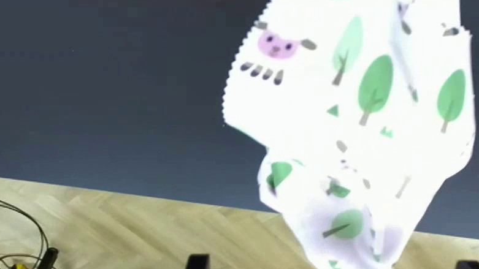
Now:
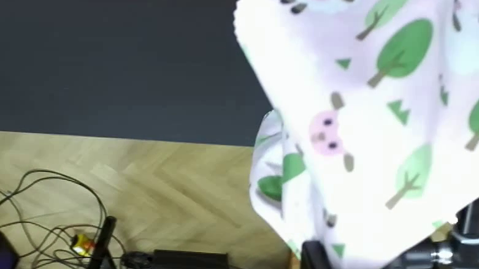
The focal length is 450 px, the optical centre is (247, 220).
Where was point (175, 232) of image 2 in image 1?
[119, 268]
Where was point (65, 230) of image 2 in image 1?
[3, 259]
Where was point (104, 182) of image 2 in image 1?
[48, 212]
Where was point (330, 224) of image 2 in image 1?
moved
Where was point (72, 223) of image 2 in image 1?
[11, 252]
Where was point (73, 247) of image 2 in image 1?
out of view
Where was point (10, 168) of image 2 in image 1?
out of view
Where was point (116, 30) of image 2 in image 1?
[22, 76]
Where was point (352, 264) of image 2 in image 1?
moved
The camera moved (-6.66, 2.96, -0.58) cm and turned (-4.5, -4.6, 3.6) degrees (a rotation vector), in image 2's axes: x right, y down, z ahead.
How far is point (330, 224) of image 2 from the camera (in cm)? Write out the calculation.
Match in image 1: it moved, so can't triangulate
Estimated depth ≈ 14.5 cm
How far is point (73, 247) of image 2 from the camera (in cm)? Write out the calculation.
Match in image 1: out of view, so can't triangulate
Estimated depth ≈ 216.8 cm
